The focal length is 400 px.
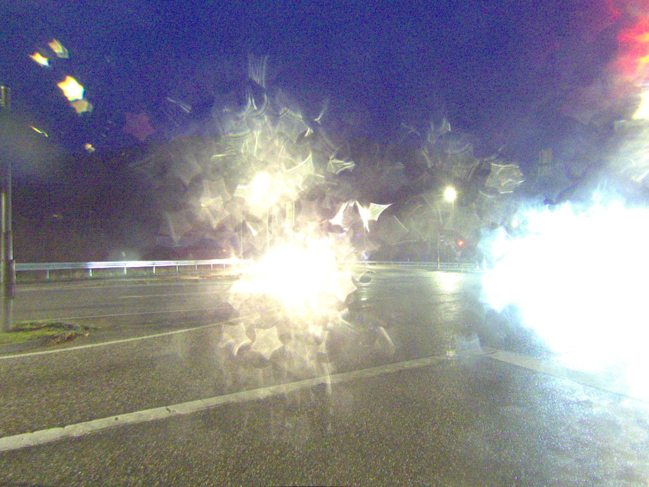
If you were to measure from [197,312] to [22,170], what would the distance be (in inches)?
154

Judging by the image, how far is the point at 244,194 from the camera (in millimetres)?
19278

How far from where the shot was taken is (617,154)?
1763cm

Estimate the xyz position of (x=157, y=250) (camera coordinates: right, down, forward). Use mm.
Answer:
(-13994, 562, 32860)

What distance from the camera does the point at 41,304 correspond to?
29.0 feet

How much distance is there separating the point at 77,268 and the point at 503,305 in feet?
62.6

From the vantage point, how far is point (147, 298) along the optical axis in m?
10.00

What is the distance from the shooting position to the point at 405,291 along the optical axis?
1263 centimetres

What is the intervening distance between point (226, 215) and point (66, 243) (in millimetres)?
12490

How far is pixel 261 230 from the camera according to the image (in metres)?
19.7

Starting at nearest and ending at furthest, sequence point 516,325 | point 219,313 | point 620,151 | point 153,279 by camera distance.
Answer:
point 516,325 → point 219,313 → point 153,279 → point 620,151

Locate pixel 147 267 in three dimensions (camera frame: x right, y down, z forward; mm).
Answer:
(-10705, 1363, 23696)

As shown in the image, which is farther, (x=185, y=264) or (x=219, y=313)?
(x=185, y=264)

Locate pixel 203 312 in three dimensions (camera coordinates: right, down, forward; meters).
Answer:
(-2.57, 1.40, 8.34)

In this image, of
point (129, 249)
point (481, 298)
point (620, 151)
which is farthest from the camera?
point (129, 249)

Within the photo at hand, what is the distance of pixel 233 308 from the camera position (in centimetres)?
889

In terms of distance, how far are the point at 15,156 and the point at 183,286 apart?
7.43m

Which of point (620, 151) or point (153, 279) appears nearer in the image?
point (153, 279)

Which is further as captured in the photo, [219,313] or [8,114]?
[219,313]

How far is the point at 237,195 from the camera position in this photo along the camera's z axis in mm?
19333

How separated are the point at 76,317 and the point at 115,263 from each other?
14448 mm

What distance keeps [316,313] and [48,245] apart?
2191cm

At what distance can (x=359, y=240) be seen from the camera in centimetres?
2553
